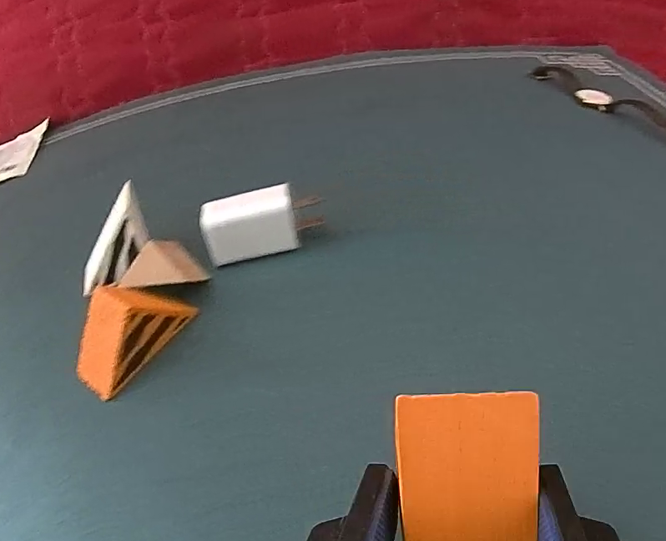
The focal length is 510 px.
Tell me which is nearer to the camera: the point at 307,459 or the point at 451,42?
the point at 307,459

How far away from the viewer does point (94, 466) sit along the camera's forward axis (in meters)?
0.18

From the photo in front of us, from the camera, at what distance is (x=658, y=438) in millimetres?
145

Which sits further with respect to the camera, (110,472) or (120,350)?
(120,350)

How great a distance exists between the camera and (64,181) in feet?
1.25

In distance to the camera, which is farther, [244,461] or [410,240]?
[410,240]

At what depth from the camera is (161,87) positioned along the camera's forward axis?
1.632 feet

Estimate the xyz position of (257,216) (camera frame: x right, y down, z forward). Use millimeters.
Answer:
(-36, -25, 238)

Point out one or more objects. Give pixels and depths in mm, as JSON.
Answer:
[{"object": "desk", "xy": [549, 276], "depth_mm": 217}, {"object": "charger", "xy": [249, 233], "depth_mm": 242}, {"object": "orange block", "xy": [467, 511], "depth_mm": 94}]

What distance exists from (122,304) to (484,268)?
15.9 cm

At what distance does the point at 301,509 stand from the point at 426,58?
444 mm

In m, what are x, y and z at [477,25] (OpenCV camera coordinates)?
(0.138, -0.268, 0.494)

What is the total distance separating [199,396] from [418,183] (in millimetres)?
171

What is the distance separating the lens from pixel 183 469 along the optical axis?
0.17m

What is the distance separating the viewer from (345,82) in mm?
441

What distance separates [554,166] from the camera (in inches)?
11.60

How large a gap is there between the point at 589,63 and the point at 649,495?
46.7 cm

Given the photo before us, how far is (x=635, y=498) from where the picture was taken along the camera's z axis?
131mm
